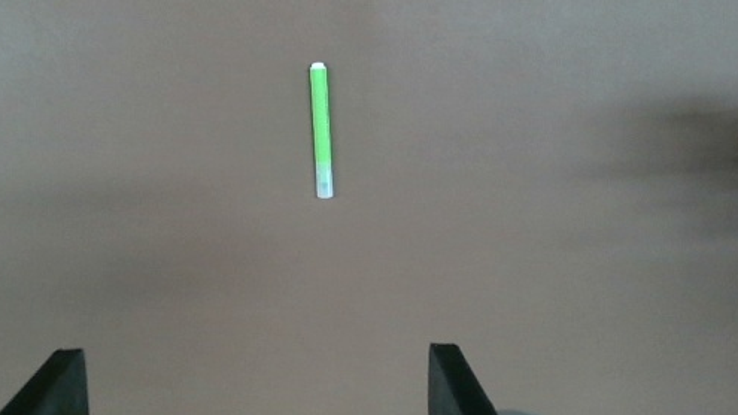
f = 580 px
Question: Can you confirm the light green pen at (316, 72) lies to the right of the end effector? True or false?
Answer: True.

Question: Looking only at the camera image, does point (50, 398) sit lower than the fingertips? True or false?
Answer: True.

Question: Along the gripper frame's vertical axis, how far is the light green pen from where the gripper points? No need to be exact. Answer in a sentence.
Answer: In the gripper frame, the vertical correction needed to align with the light green pen is 9 cm up.

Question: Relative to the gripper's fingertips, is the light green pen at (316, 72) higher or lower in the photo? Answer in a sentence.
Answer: In the photo, the light green pen at (316, 72) appears higher than the gripper's fingertips.

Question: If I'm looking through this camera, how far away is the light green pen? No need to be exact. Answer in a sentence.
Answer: The distance from the camera to the light green pen comes out to 56 cm.

